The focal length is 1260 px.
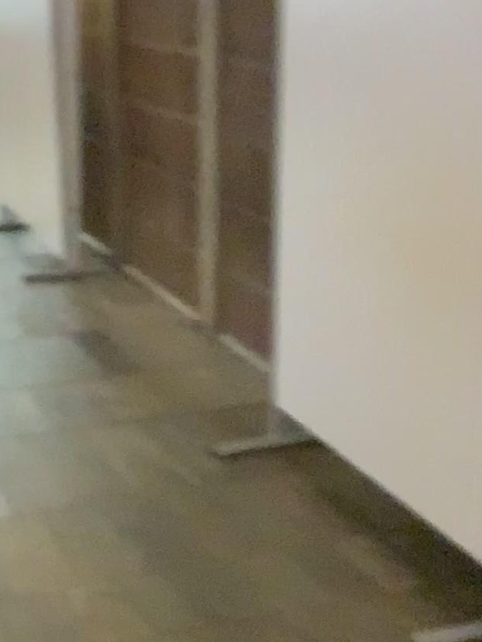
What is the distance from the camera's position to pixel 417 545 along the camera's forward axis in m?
3.20

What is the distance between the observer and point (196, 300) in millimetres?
5004

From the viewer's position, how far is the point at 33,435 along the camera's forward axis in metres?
4.00

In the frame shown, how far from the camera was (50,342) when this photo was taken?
194 inches

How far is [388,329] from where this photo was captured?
3.18 meters

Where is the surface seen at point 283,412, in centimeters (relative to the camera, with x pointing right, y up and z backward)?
(13, -28, -392)

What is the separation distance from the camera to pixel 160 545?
3.25 meters

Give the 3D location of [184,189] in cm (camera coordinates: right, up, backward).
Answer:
(-23, 52, -507)

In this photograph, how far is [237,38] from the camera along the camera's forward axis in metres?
4.55

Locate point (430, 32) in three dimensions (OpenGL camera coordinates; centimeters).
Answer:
(41, 63, -288)

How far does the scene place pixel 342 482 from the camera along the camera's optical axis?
3590 millimetres

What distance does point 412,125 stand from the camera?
298cm
